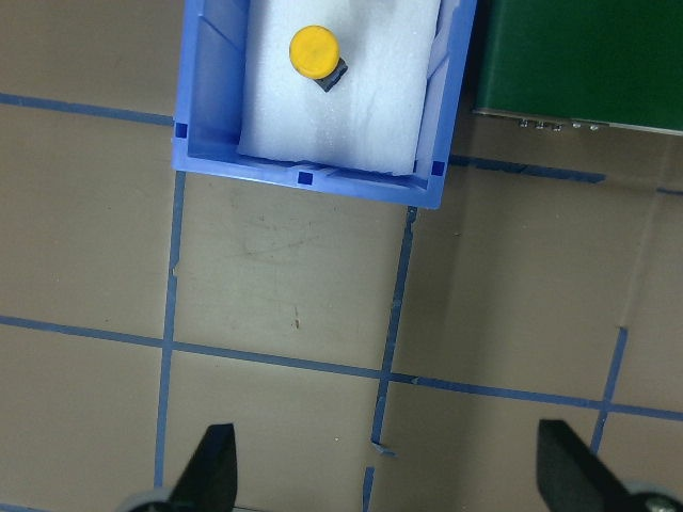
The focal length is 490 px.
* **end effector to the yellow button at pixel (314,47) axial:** 9.4 inches
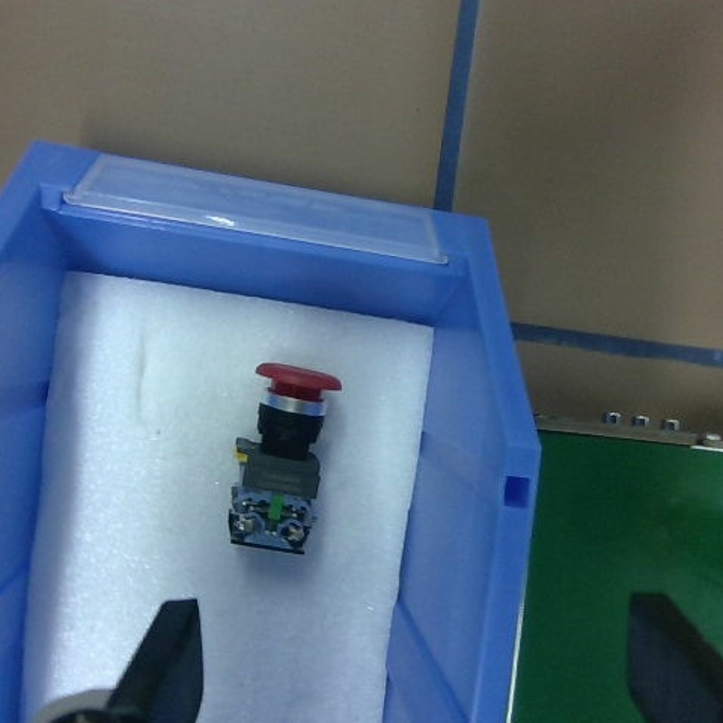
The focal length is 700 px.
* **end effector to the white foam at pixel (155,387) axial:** 6.4 inches
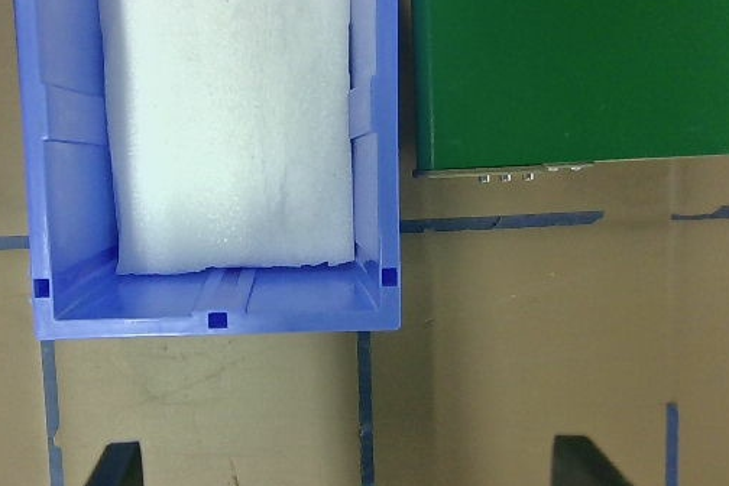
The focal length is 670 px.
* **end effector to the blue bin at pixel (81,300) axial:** 9.5 inches
